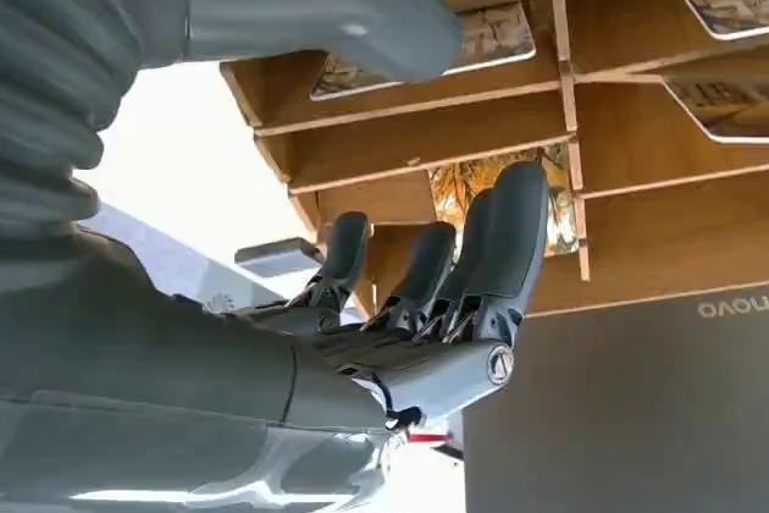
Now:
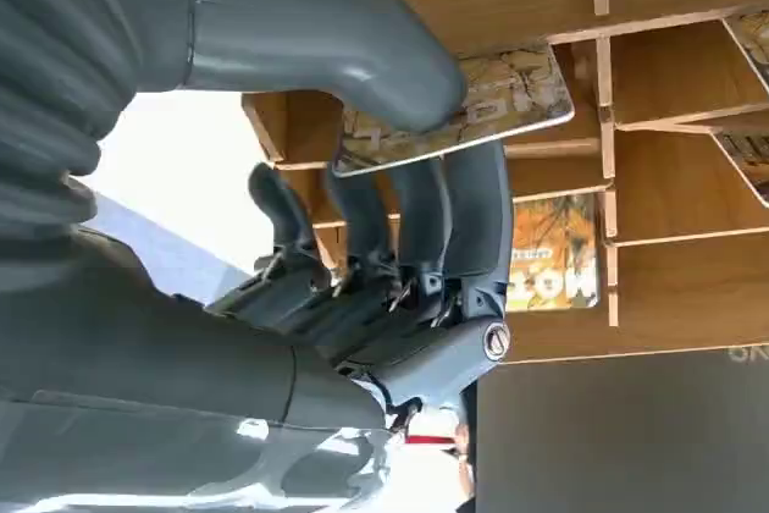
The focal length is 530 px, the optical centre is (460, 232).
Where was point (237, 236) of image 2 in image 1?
[214, 229]
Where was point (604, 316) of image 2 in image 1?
[577, 271]
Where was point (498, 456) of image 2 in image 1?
[483, 420]
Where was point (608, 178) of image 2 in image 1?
[570, 131]
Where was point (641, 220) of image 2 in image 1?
[605, 172]
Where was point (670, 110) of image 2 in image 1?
[624, 61]
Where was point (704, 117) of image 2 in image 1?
[655, 66]
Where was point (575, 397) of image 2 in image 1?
[554, 361]
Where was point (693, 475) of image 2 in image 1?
[669, 424]
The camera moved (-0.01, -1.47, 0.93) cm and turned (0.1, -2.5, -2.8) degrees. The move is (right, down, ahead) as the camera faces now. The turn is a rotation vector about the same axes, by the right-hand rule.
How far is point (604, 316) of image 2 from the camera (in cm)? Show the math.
In image 1: (577, 271)
Lens distortion: small
With the camera's turn undone = (577, 271) rotated by (-0.1, 2.5, 2.8) degrees = (599, 279)
Shift in y = 279 − 316 = -37 px
Pixels from centre = 279 − 232 = 47 px
Depth = (focal length × move down − pixels from centre × move ahead) ÷ shift = (530 × (-1.47) − 47 × 0.93) ÷ (-37) = (-779.1 − 43.71) ÷ (-37) = -822.81 ÷ (-37) = 22.2 cm
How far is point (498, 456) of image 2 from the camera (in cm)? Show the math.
In image 1: (483, 420)
Lens distortion: small
With the camera's turn undone = (483, 420) rotated by (-0.1, 2.5, 2.8) degrees = (497, 423)
Shift in y = 423 − 456 = -33 px
Pixels from centre = 423 − 232 = 191 px
Depth = (focal length × move down − pixels from centre × move ahead) ÷ shift = (530 × (-1.47) − 191 × 0.93) ÷ (-33) = (-779.1 − 177.63) ÷ (-33) = -956.73 ÷ (-33) = 29.0 cm
